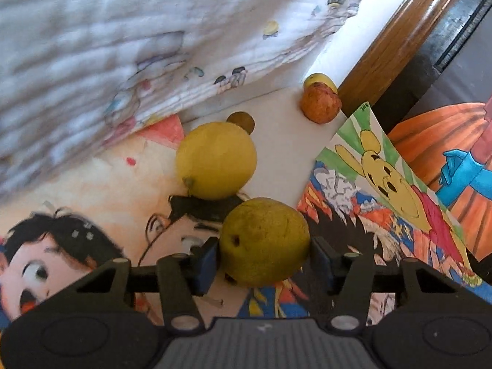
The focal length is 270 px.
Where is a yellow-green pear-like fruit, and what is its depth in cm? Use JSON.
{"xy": [264, 240], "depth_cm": 12.4}
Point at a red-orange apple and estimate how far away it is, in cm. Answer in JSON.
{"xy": [319, 103], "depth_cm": 38.7}
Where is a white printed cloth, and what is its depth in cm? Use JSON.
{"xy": [115, 14], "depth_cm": 6.7}
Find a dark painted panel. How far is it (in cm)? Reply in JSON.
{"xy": [483, 143], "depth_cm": 57.3}
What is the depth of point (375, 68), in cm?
44.5
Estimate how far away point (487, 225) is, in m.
0.653
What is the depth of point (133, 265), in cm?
13.4
